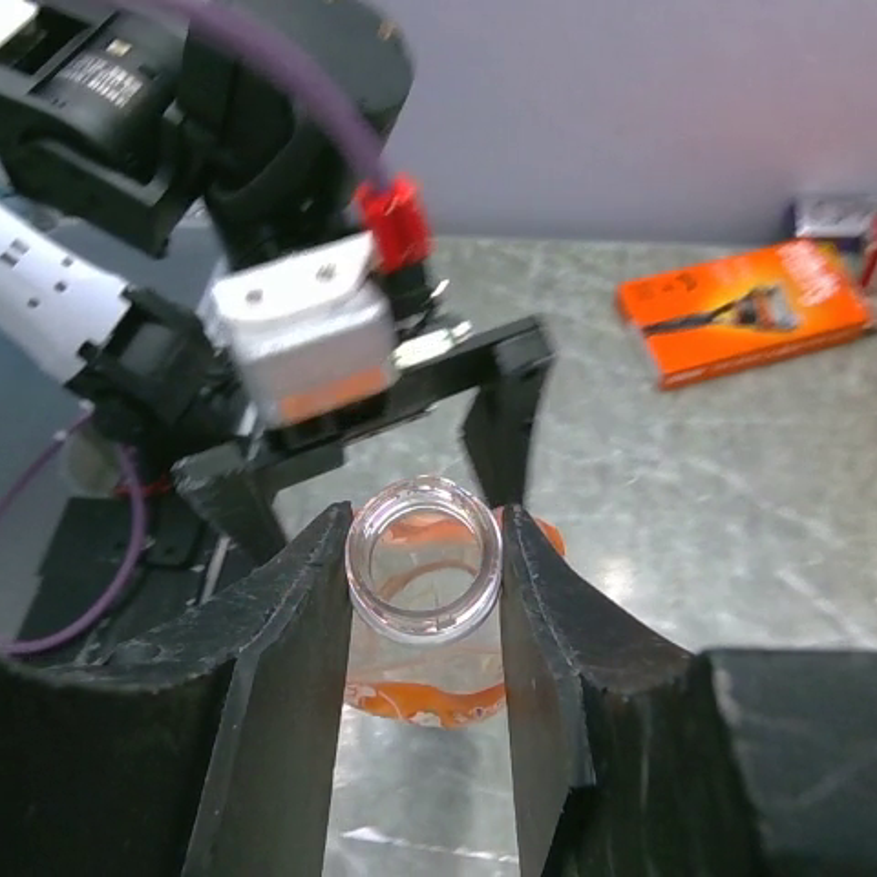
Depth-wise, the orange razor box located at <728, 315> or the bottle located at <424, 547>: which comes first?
The bottle
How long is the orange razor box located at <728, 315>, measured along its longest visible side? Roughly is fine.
About 18 centimetres
